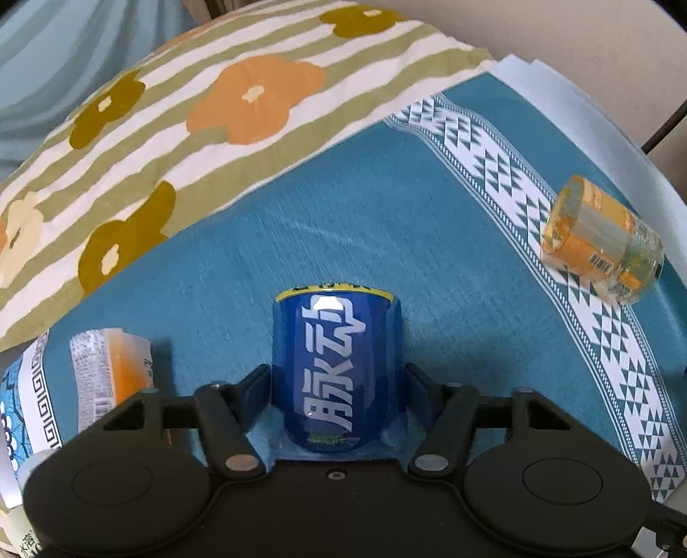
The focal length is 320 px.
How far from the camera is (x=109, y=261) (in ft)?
1.436

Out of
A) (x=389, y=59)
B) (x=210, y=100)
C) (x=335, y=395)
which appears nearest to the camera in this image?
(x=335, y=395)

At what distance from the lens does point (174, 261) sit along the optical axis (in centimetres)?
21.6

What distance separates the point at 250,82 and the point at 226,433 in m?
0.681

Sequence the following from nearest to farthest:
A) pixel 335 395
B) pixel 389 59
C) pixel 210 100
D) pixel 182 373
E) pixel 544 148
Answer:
pixel 335 395 → pixel 182 373 → pixel 544 148 → pixel 389 59 → pixel 210 100

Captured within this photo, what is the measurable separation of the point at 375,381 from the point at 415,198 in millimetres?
143

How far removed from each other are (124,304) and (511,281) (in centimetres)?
28.1

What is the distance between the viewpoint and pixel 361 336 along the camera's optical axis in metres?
0.120

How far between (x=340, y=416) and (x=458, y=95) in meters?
0.297

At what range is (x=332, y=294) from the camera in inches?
4.87

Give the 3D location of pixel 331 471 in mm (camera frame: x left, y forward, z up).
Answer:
(1, 61, -37)

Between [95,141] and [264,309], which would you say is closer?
[264,309]

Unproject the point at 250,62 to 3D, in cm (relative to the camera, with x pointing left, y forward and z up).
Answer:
(19.3, 55.7, 52.8)

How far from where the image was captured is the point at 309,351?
11.9 cm

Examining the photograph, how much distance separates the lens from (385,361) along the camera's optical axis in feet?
0.403

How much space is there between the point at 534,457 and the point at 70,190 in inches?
33.36

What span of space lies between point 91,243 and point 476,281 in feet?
2.038

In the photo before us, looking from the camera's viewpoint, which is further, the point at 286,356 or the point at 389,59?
the point at 389,59

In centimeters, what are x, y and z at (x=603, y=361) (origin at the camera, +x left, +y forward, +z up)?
(-18.6, 16.2, -4.4)

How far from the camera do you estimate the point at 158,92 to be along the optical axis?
55.9 cm

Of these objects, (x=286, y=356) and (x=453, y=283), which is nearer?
(x=286, y=356)

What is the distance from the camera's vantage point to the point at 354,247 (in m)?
0.205

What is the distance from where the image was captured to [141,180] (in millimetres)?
492
